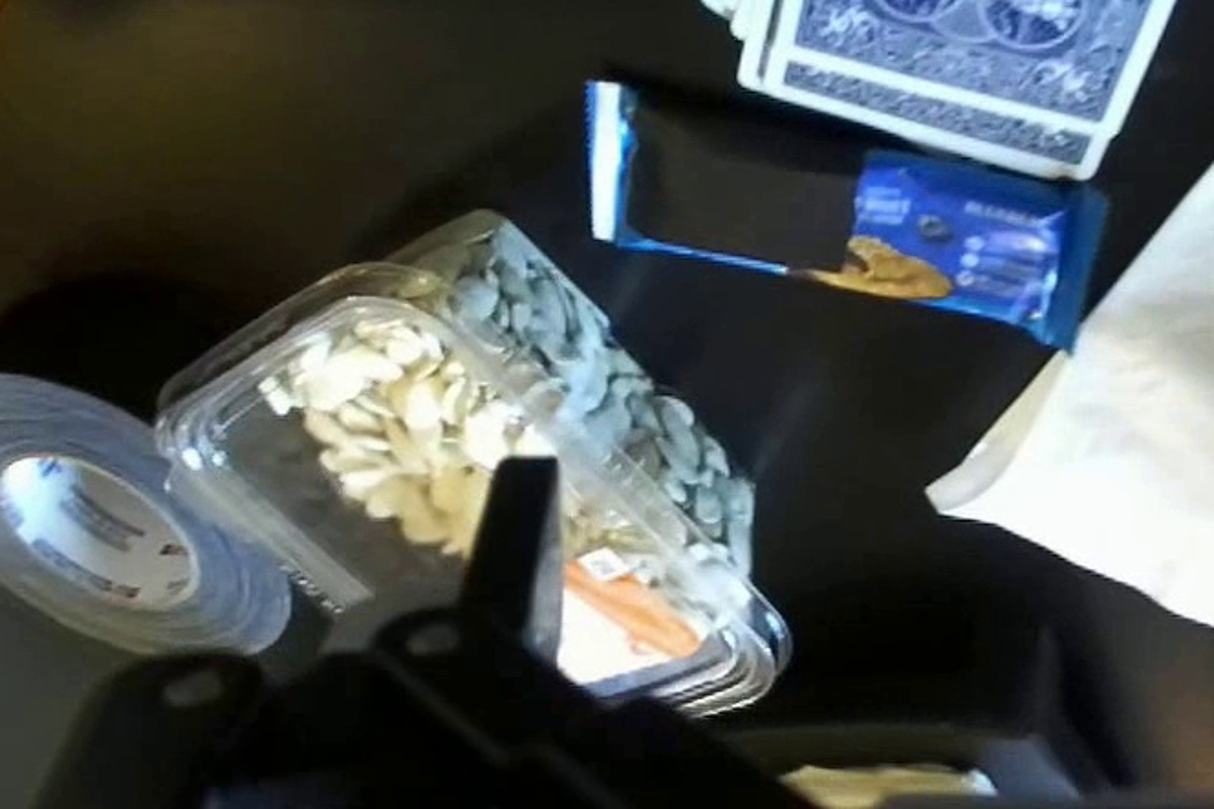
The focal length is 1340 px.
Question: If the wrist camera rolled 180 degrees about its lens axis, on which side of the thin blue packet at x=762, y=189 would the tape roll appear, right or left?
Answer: right

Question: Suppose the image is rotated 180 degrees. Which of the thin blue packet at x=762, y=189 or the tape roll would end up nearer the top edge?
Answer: the tape roll

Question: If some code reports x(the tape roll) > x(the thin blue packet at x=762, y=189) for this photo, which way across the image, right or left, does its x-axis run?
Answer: left

